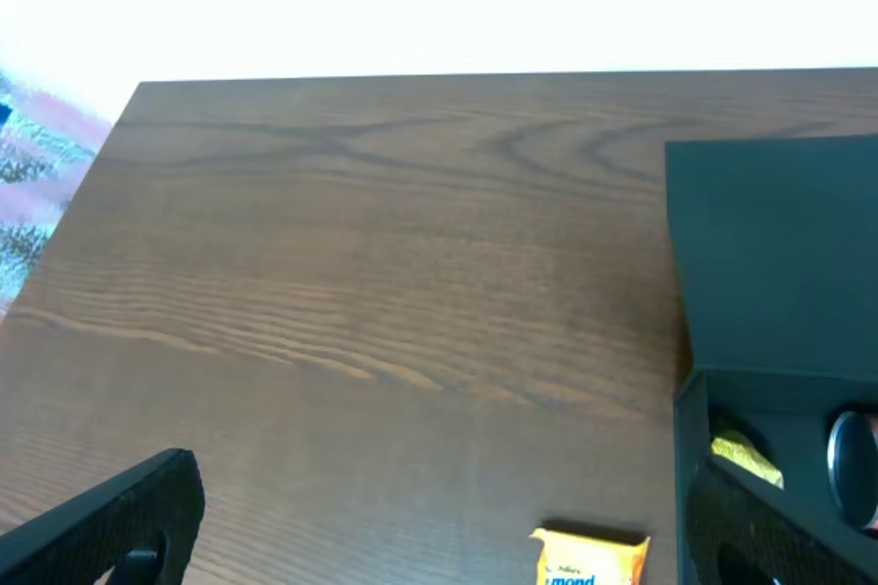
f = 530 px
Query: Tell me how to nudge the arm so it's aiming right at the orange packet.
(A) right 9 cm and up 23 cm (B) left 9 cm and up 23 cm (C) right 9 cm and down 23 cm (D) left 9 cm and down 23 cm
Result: C
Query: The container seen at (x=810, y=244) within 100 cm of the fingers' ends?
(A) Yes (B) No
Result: A
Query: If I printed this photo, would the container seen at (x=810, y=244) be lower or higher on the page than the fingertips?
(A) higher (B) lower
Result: A
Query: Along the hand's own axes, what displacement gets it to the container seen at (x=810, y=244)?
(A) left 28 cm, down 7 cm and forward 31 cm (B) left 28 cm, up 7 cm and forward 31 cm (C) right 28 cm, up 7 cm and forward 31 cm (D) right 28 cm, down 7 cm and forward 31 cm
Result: D
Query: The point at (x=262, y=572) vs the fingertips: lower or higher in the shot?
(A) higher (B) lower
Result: B
